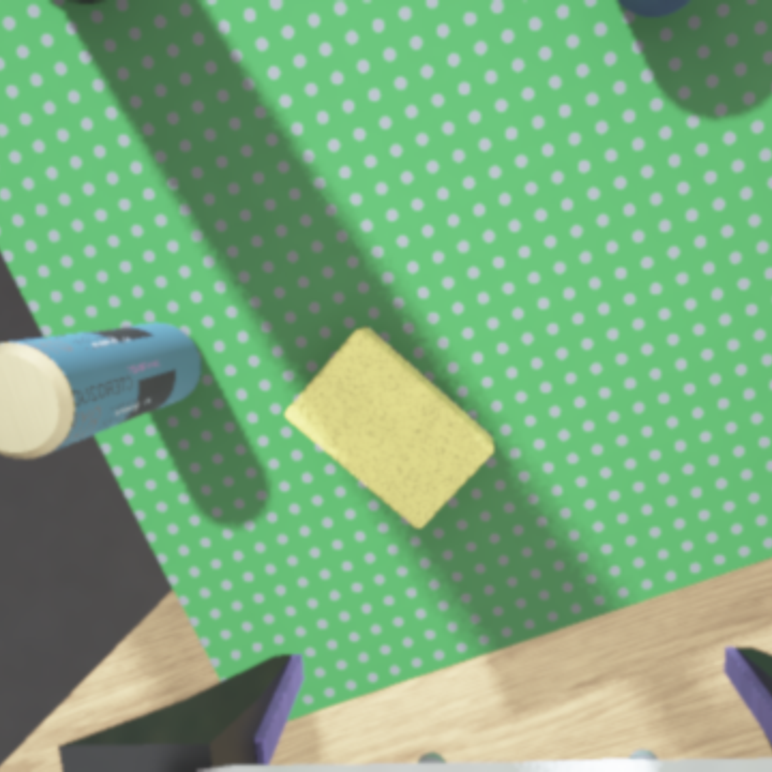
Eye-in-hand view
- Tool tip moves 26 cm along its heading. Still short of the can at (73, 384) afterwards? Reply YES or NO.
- NO.
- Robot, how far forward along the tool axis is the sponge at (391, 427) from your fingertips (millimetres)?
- 219 mm.
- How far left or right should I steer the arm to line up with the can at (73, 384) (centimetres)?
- 18.9 cm left.
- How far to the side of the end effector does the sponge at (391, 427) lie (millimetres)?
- 57 mm left.
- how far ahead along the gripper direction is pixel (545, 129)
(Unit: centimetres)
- 24.8 cm.
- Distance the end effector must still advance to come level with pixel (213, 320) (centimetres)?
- 25.3 cm.
